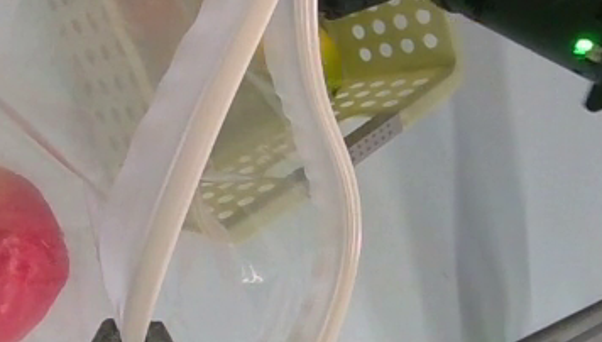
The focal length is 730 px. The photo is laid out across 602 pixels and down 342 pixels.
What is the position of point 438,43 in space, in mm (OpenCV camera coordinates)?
(74, -71, 446)

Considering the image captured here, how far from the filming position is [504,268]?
64.6cm

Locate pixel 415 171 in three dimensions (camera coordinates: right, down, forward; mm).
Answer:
(79, 2, 563)

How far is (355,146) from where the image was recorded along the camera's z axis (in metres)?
0.413

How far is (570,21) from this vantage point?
276 millimetres

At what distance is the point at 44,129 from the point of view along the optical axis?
0.353 m

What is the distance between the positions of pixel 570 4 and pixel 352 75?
0.698 feet

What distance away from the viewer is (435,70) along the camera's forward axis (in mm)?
453

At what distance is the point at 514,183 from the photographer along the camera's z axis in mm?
653

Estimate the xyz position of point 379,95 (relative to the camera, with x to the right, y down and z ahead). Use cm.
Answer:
(4.4, -4.4, 46.2)

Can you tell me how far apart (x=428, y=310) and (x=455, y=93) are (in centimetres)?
16.5

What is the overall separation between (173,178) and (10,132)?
0.818 ft

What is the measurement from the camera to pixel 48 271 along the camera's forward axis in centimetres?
25.2

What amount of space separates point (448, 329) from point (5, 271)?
1.392ft

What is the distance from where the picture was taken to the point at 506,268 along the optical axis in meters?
0.648

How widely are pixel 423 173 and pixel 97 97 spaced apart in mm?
279

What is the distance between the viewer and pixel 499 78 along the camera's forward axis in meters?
0.634
